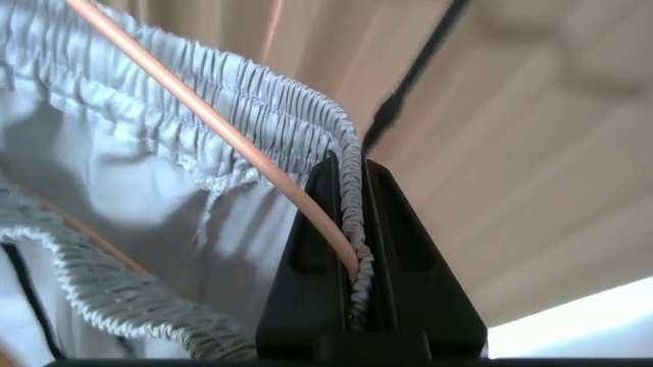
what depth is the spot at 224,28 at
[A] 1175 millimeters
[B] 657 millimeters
B
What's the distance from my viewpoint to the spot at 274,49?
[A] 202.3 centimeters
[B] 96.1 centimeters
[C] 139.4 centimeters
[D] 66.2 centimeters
D
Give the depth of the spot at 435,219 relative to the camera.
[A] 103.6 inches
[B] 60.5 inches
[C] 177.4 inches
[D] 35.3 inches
D
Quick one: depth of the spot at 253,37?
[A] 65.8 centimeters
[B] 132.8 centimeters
A
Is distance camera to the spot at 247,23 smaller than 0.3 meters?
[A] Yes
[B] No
B
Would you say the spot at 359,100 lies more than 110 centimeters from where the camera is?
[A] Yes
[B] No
B
